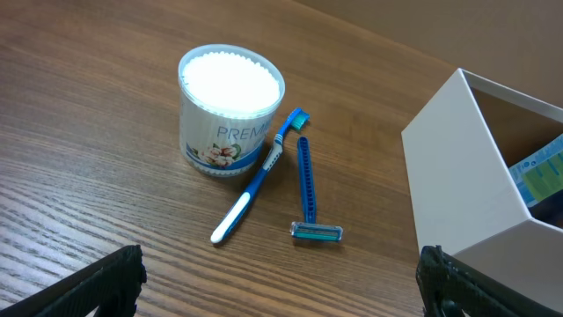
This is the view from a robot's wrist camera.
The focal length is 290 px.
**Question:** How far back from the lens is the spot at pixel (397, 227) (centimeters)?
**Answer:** About 27.6 cm.

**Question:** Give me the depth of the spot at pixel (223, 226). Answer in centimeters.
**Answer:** Roughly 22.0 cm.

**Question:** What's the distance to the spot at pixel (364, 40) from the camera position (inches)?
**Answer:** The spot at pixel (364, 40) sits about 20.6 in away.

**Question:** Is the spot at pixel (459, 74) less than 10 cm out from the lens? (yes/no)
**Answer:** No.

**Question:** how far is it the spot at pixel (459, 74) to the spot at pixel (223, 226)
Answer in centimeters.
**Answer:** I'd say 27.9 cm.

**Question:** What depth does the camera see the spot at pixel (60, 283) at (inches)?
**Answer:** Roughly 2.7 in.

